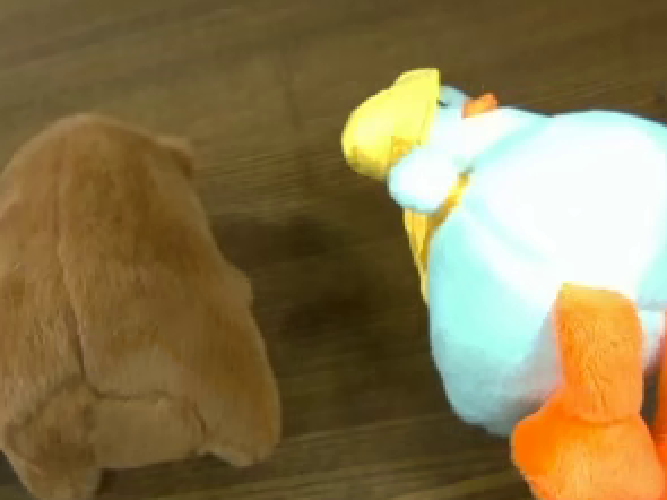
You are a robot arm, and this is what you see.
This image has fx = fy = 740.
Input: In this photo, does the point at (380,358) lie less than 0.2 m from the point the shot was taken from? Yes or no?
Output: no
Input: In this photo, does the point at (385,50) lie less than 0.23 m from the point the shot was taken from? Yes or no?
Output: no
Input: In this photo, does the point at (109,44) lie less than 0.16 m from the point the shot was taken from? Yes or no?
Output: no
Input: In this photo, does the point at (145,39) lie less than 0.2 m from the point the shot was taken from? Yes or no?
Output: no
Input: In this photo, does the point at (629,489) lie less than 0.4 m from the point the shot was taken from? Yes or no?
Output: yes
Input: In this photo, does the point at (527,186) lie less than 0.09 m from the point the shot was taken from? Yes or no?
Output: no
